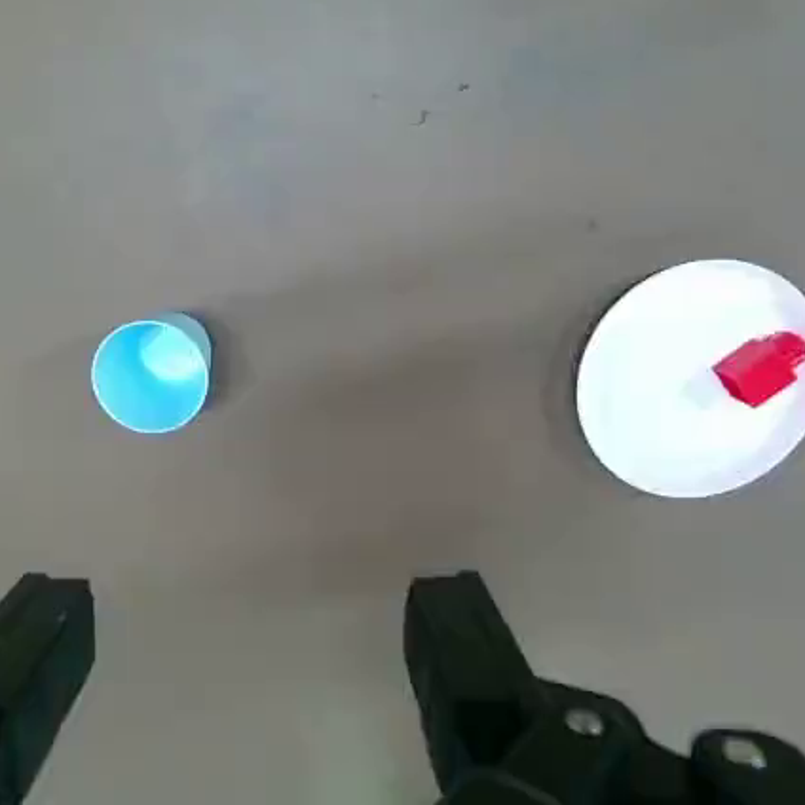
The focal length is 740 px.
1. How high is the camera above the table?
About 539 mm
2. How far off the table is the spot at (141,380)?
About 23 mm
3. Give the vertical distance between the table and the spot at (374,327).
About 0 mm
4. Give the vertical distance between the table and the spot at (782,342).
About 19 mm
